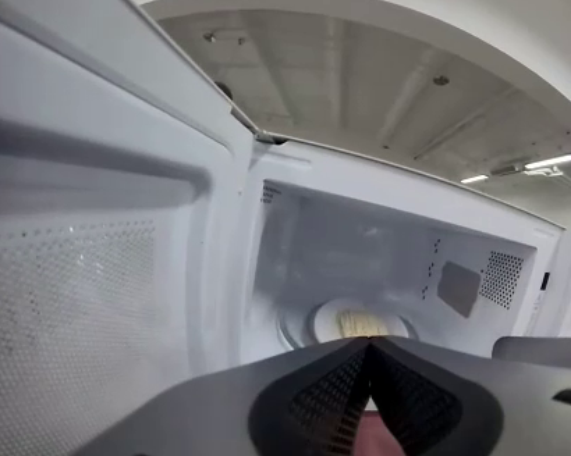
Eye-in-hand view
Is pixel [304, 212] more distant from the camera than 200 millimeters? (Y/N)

Y

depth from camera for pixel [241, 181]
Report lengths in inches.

~5.5 inches

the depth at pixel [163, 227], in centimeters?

~9.6 centimeters

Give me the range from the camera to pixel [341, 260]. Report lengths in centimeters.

~40.8 centimeters

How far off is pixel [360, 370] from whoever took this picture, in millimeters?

~86 millimeters

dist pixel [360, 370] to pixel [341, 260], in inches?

~13.0 inches

